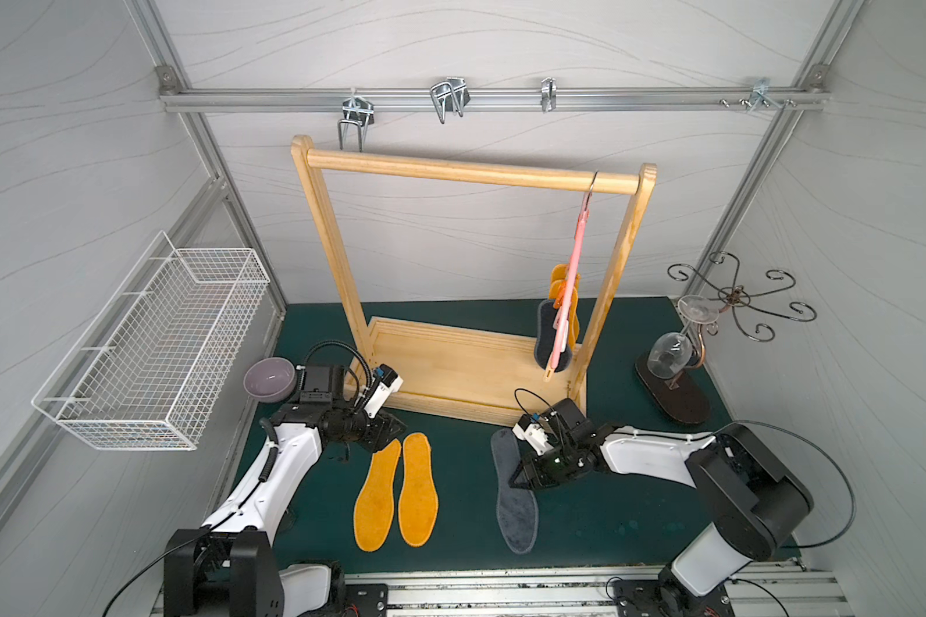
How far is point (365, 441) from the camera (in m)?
0.754
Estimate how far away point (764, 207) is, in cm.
96.2
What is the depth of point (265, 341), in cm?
119.2
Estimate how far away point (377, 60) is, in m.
0.790
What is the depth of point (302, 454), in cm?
55.4
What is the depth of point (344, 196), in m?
1.004
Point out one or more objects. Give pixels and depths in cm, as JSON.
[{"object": "aluminium base rail", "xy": [537, 606], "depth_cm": 76.6}, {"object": "wine glass", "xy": [669, 356], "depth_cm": 87.0}, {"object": "metal glass holder stand", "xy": [684, 397], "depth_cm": 102.6}, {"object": "aluminium top rail", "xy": [178, 94], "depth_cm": 78.5}, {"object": "white wire basket", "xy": [182, 346], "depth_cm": 72.6}, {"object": "purple bowl", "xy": [268, 380], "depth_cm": 102.5}]
